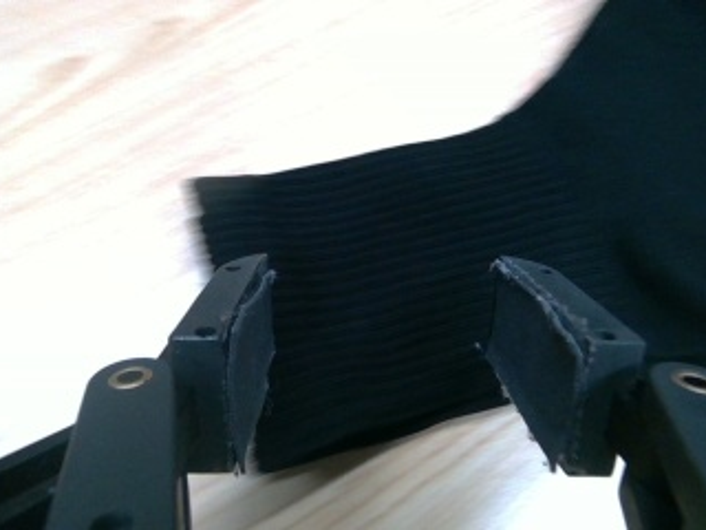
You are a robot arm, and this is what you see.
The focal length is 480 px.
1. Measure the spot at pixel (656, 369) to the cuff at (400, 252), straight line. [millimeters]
76 millimeters
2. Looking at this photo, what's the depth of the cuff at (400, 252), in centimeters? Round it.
14 centimeters
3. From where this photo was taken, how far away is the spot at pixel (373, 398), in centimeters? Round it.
12 centimeters
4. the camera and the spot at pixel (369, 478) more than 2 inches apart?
Yes
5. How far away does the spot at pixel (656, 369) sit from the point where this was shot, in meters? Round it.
0.07 meters
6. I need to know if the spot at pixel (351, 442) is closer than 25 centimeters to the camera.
Yes
